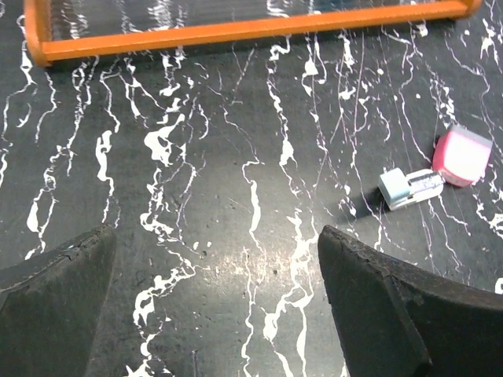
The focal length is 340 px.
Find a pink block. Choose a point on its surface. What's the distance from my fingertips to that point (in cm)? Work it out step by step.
Where the fingertips would meet: at (216, 232), depth ≈ 14.9 cm
Pink block: at (462, 152), depth ≈ 32.5 cm
Forward = object depth − fingertip depth = 32.5 − 14.9 = 17.6 cm
Right of the fingertips ≈ 23.5 cm
Down from the fingertips ≈ -5.5 cm
Total distance = √(forward² + right² + down²) = √(17.6² + 23.5² + (-5.5)²) = 29.9 cm
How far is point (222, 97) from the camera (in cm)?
35.4
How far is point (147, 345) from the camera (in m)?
0.271
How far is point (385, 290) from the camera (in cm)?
8.9
